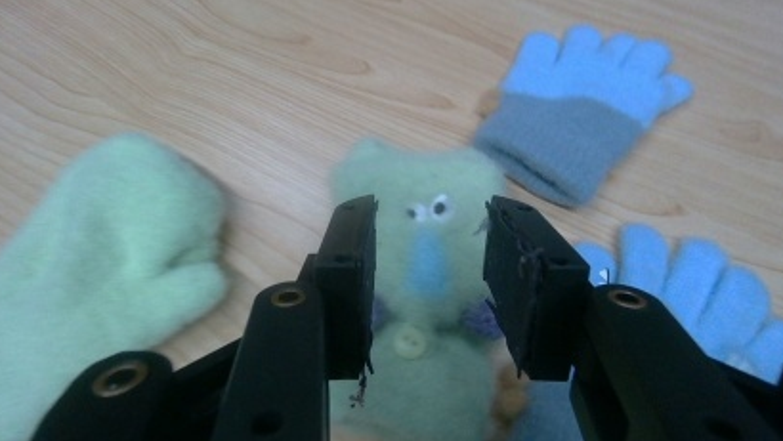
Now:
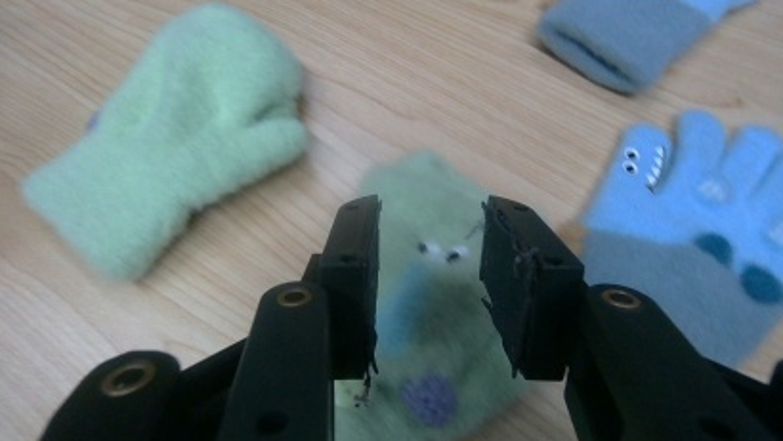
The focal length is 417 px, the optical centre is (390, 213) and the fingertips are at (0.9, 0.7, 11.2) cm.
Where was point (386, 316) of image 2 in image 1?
out of view
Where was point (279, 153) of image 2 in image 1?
[192, 307]
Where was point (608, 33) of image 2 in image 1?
[543, 149]
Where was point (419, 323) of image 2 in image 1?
out of view
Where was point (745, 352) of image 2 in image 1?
out of view
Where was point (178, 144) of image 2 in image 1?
[73, 307]
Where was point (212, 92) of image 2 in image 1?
[120, 239]
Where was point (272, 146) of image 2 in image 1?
[183, 299]
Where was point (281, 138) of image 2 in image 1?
[194, 290]
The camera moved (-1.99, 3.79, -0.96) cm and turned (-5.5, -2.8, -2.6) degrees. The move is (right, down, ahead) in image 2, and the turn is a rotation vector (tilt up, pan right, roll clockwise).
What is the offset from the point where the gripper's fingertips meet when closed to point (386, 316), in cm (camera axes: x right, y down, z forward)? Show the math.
Same point in image 1: out of view, so can't triangulate
Depth by eye ≈ 10.3 cm
Right of the camera = (x - centre x) * depth / focal length = (386 - 390) * 10.3 / 417 = -0.1 cm
Down from the camera = (y - centre y) * depth / focal length = (316 - 213) * 10.3 / 417 = 2.5 cm
Offset = (right, down, depth) - fingertips = (-0.1, 2.5, 10.3) - (0.9, 0.7, 11.2) = (-1.0, 1.8, -0.9) cm
Would the fingertips close on that exact spot? maybe
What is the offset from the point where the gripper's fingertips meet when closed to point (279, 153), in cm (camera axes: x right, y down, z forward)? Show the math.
Same point in image 1: (192, 307)
Lens distortion: small
Without the rotation = (192, 307) rotated by (5.5, 2.8, 2.6) degrees = (216, 256)
Shift in y = 256 - 153 = 103 px
Pixels from centre = 256 - 213 = 43 px
Depth = (focal length * move down - pixels from centre * move ahead) / shift = (417 * 3.79 - 43 * (-0.96)) / 103 = (1580.43 - (-41.28)) / 103 = 1621.71 / 103 = 15.7 cm
Right of the camera = (x - centre x) * depth / focal length = (279 - 390) * 15.7 / 417 = -4.2 cm
Down from the camera = (y - centre y) * depth / focal length = (153 - 213) * 15.7 / 417 = -2.3 cm
Offset = (right, down, depth) - fingertips = (-4.2, -2.3, 15.7) - (0.9, 0.7, 11.2) = (-5.1, -3.0, 4.5) cm
Would the fingertips close on that exact spot? no
